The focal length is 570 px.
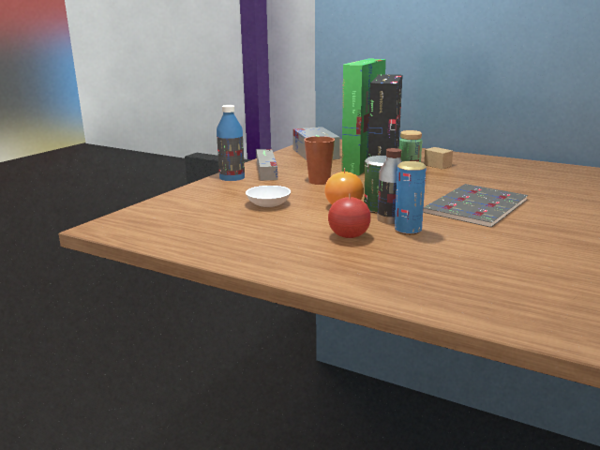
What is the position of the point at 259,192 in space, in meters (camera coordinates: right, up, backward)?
(-0.092, 0.073, -1.291)

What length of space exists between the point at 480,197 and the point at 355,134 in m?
0.363

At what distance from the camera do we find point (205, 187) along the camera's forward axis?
1.394m

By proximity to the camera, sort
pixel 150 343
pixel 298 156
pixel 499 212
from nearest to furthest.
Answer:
pixel 499 212, pixel 298 156, pixel 150 343

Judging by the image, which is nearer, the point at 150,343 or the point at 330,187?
the point at 330,187

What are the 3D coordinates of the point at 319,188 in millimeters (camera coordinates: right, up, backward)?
(47, 87, -1369)

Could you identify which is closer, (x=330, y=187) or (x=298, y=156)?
(x=330, y=187)

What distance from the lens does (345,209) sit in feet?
3.377

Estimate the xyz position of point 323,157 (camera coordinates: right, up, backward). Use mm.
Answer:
(58, 165, -1371)

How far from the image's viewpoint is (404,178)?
40.96 inches

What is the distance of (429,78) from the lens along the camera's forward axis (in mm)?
1712

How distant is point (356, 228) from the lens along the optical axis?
3.385 feet

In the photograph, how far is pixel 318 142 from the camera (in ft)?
4.672

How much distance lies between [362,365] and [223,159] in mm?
1125

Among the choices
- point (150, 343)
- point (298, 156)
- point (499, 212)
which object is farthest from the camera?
point (150, 343)

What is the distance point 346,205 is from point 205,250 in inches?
10.46

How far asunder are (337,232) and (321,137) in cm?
44.0

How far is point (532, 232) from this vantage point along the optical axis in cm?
108.4

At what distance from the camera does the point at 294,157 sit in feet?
5.455

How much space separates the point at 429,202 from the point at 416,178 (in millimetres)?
245

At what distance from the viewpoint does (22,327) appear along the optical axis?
2590 mm

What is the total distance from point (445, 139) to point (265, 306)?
1335 mm
